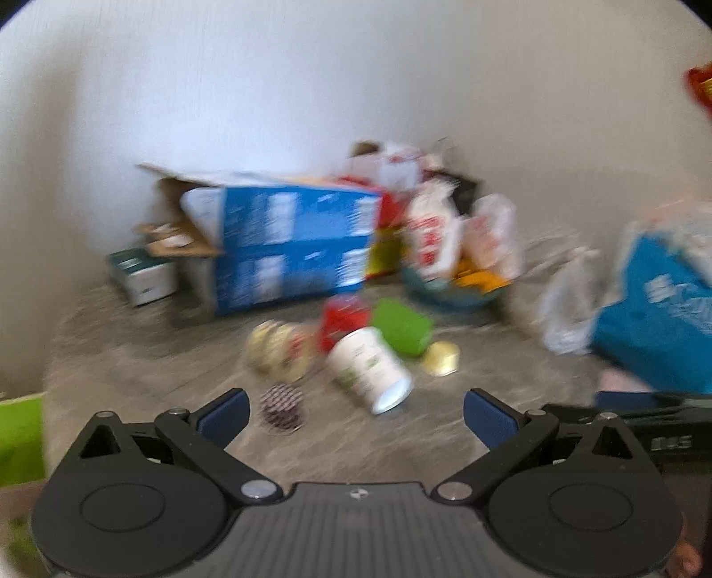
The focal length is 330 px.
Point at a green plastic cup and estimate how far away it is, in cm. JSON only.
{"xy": [406, 330], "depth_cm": 44.4}
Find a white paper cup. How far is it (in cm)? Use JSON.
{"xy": [364, 364], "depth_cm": 35.1}
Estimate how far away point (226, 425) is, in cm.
11.1
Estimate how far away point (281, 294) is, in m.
0.54
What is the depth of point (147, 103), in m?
0.43
